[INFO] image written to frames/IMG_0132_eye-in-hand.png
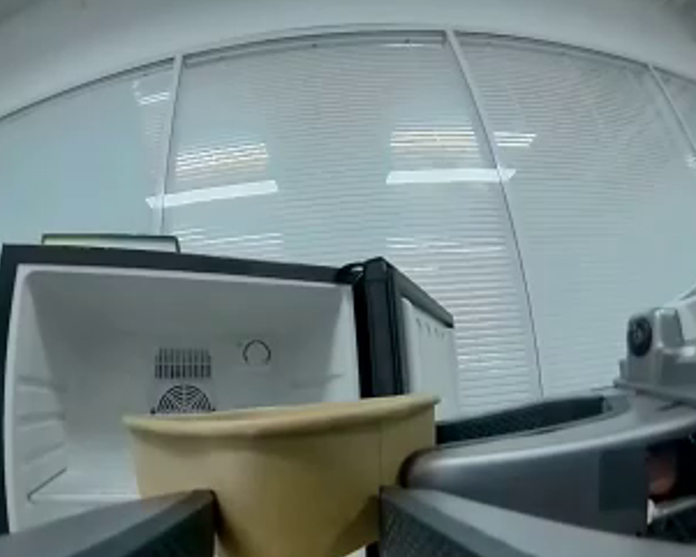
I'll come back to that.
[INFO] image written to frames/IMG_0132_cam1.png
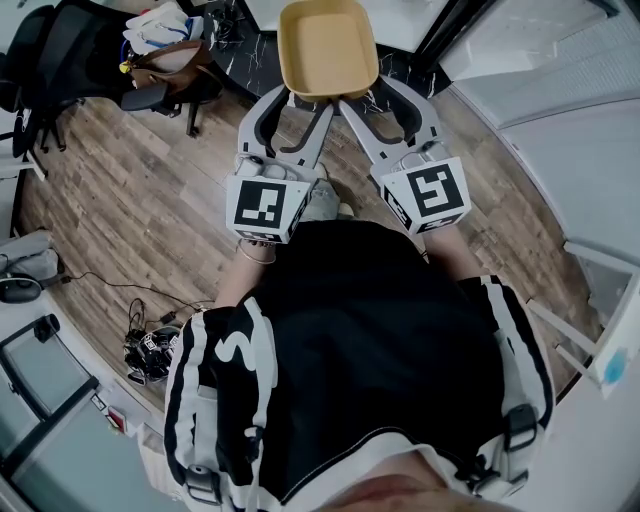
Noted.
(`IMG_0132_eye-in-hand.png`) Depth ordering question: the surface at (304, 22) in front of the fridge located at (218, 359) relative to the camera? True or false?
False
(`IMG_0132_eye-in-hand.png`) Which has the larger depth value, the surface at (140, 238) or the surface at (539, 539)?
surface at (140, 238)
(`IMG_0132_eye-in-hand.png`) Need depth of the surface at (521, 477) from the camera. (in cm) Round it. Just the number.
9
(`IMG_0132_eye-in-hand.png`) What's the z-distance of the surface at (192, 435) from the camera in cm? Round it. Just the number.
10
